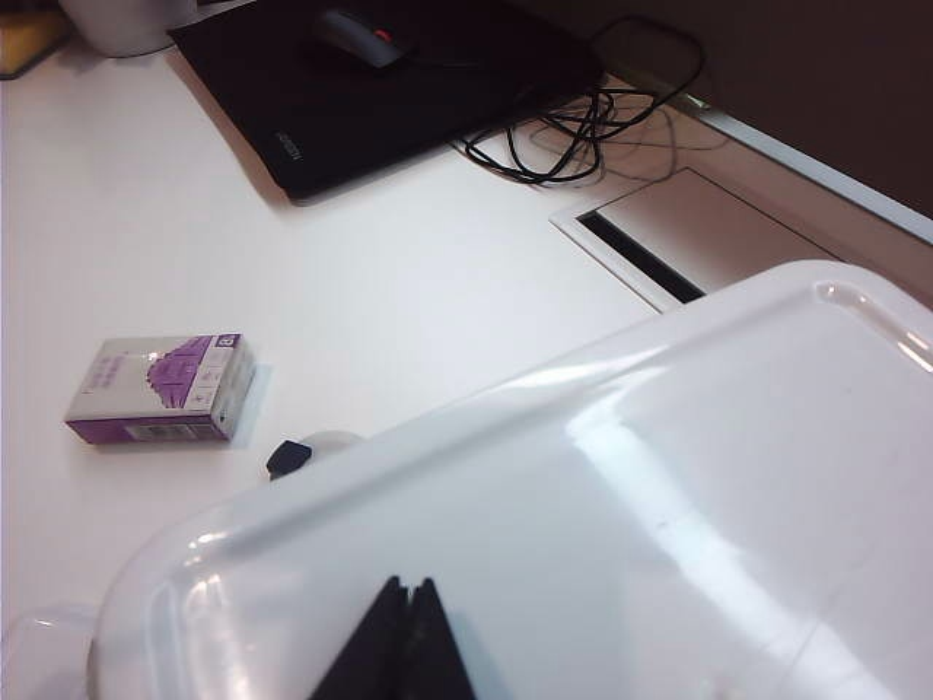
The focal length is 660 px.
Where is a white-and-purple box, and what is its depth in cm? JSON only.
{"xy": [150, 390], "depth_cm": 32.9}
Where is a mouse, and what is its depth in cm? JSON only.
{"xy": [344, 29], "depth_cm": 56.4}
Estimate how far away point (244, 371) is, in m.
0.36
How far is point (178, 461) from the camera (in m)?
0.33
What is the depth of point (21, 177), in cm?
54.0
